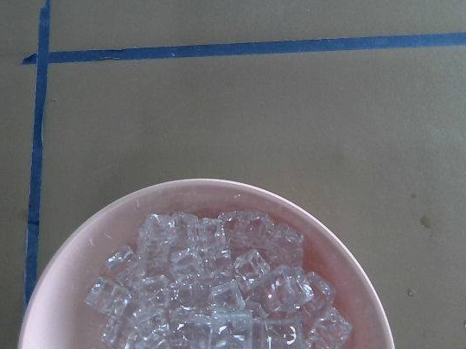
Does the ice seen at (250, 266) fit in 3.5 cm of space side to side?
yes
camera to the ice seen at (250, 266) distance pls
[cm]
Somewhere near 26.6 cm.
